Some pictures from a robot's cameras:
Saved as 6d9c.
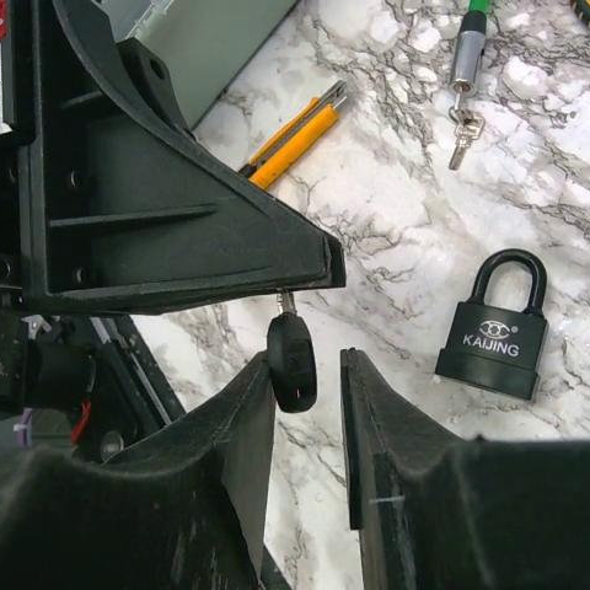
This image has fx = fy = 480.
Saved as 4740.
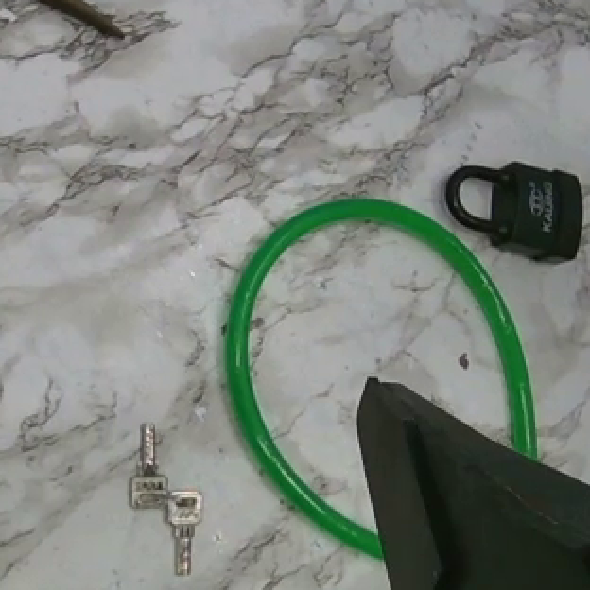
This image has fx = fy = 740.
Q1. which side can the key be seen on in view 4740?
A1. left

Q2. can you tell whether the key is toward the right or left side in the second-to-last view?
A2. right

